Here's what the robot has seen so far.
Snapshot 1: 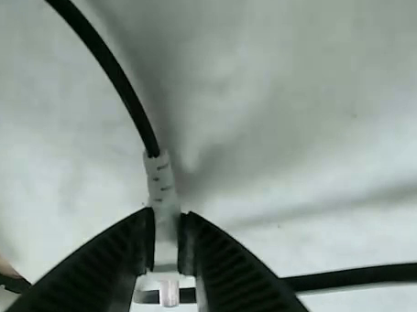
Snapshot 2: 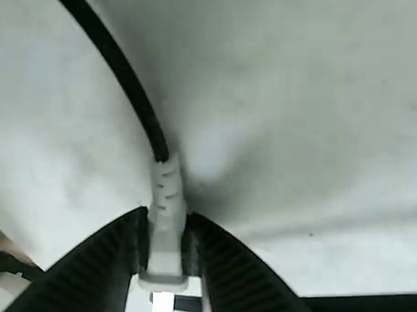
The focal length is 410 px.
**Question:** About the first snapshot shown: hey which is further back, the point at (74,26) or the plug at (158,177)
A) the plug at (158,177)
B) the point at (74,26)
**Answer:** A

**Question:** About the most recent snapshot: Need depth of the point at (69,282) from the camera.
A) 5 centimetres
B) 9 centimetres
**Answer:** B

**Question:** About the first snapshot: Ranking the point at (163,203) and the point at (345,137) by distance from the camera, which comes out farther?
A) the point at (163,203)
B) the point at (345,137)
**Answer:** A

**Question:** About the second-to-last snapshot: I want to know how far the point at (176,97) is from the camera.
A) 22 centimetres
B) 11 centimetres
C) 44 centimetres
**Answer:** B

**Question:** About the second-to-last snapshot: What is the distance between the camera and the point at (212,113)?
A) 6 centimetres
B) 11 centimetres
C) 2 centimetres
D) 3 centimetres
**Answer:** B

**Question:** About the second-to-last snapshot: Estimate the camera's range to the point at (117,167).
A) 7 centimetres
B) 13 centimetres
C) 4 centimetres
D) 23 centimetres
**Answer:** B

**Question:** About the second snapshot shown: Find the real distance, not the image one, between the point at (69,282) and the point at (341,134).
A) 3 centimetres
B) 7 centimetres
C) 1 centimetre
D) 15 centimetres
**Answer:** B

